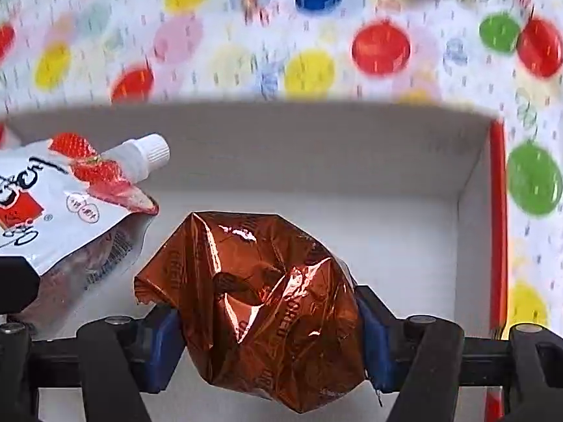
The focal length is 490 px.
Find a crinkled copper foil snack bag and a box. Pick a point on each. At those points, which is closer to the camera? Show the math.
Crinkled copper foil snack bag: pixel (266, 305), depth ≈ 12.6 cm
Box: pixel (399, 188), depth ≈ 28.7 cm
Comparison: 12.6 < 28.7
Closer: crinkled copper foil snack bag
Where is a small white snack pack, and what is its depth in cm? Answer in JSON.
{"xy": [52, 203], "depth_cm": 16.2}
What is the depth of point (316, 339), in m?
0.12
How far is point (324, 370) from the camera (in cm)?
12.5
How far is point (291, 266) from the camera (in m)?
0.13
